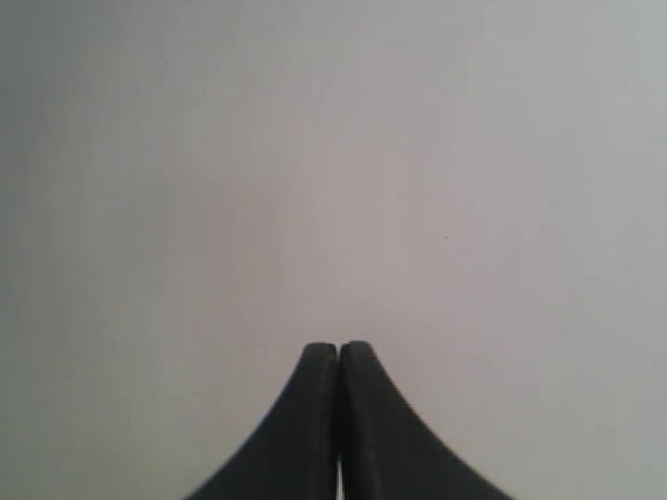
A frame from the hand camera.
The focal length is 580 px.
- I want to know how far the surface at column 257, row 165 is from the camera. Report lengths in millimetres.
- Approx. 842 millimetres
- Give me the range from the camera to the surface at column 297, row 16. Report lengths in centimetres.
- Approx. 80 centimetres
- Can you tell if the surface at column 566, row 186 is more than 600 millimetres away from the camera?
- Yes
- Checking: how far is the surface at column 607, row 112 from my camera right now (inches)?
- Approx. 27 inches
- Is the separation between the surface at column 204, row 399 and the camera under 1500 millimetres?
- Yes
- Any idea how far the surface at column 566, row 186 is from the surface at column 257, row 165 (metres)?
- Approx. 0.42 metres
